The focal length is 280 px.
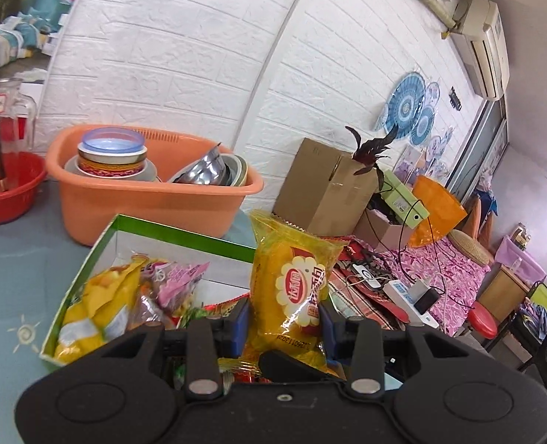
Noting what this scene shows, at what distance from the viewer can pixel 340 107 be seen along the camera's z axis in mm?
760

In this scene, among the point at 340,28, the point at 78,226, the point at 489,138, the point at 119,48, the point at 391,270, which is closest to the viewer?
the point at 78,226

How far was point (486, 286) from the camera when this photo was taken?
6.073 ft

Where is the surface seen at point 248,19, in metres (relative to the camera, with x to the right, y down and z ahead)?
(-0.058, -0.426, 0.461)

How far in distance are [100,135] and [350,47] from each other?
0.663m

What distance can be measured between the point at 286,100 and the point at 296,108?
40 millimetres

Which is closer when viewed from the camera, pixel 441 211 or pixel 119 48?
pixel 119 48

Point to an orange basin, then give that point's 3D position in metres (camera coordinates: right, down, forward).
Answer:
[149,202], at (-0.150, -0.025, 0.307)

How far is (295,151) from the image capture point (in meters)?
0.766

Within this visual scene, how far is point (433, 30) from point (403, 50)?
239mm

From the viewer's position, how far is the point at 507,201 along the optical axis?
248.7 centimetres

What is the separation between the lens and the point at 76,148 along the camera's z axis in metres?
0.355

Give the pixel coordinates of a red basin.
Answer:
[8,195]

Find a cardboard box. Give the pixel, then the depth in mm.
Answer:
(322, 184), 708 mm

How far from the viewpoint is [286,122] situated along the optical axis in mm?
687

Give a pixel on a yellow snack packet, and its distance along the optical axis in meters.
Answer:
(293,284), 0.135 meters

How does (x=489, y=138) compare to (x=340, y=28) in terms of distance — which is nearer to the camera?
(x=340, y=28)

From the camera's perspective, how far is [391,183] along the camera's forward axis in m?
0.881

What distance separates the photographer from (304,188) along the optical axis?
2.467 ft

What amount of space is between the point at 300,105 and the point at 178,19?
0.386 metres

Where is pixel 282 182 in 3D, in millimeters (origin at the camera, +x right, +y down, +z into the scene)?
(27, -118, 807)

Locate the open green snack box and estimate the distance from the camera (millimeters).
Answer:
(182, 236), 321 millimeters
